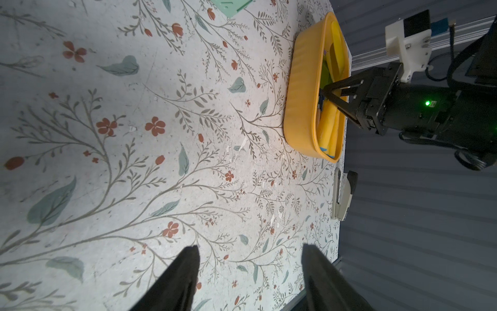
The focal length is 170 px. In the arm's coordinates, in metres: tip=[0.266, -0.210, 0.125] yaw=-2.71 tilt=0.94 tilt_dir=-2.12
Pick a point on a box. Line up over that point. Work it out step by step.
Box: at (301, 107)
Where the gripper would land: (163, 212)
Gap right in the picture ≈ 0.201 m
Gap up in the picture ≈ 0.122 m
Picture right, in the arm's axes = (cos(yaw), sin(yaw)) = (cos(-2.71), sin(-2.71)) = (-0.908, -0.418)
Picture up, in the arm's axes = (-sin(yaw), cos(yaw)) = (0.418, -0.908)
Move = gap right · picture right + gap up · picture up = 0.201 · (-0.908, -0.418) + 0.122 · (0.418, -0.908) = (-0.132, -0.195) m
New position = tip + move = (0.266, -0.210) + (-0.132, -0.195) = (0.134, -0.405) m
Length of the move = √((-0.132)² + (-0.195)²) = 0.235 m
Lined up before moving (within 0.02 m)? 0.235 ≥ 0.02, so no
